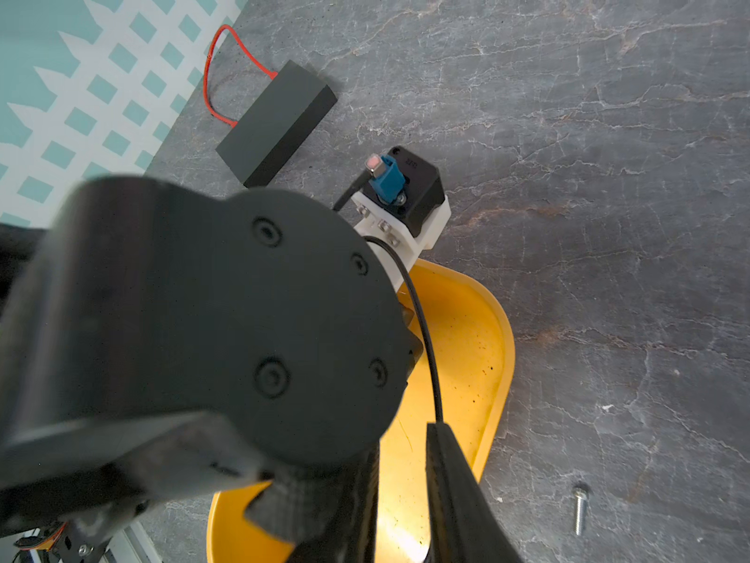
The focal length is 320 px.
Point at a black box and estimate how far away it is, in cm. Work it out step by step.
Location: (298, 98)
Endpoints: (234, 174), (316, 76)
Apparent size = sqrt((316 - 234)**2 + (174 - 76)**2) = 128 px
Physical size ~ 15.9 cm
Distance from the camera = focal length * physical size / apparent size = 320 * 15.9 / 128 = 39.8 cm
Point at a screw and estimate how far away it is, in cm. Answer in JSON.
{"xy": [579, 491], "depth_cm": 20.3}
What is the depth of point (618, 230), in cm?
24.5
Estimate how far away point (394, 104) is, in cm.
37.6
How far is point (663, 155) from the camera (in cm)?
24.9
